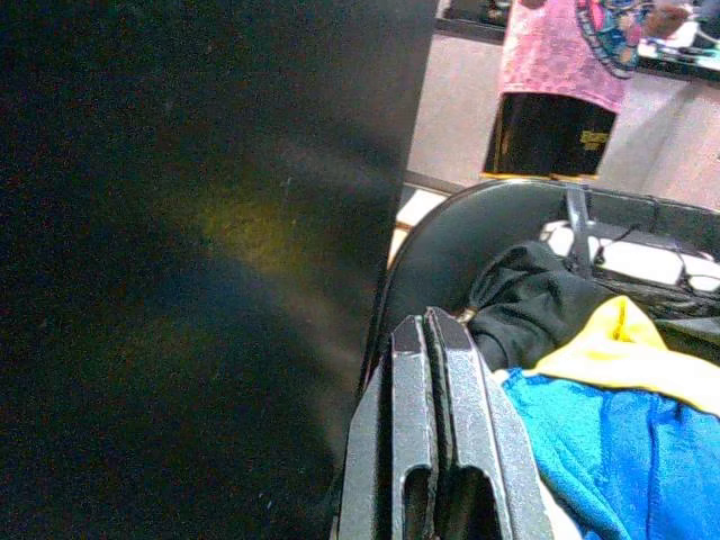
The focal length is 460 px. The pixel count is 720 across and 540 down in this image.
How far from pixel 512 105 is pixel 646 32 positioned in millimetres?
310

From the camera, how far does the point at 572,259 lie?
0.363m

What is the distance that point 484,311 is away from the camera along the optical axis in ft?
1.089

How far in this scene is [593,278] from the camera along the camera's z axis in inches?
14.04

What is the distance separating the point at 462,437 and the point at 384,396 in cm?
1.8

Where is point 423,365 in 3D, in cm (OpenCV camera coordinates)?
(1.2, 1.8, 8.5)

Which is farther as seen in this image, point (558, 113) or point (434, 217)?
point (558, 113)

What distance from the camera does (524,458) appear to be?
6.9 centimetres

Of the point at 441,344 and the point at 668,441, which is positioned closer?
the point at 441,344

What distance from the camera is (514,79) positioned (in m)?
1.036

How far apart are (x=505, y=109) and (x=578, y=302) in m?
0.870

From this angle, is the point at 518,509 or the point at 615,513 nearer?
the point at 518,509

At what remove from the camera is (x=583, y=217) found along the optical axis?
38.8cm

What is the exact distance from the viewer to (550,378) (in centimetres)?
29.6

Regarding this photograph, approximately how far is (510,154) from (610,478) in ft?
3.116

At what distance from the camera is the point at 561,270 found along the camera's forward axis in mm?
335

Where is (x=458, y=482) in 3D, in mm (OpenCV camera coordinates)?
(15, 32, 68)

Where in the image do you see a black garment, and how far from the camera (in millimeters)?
(540, 309), 319 millimeters
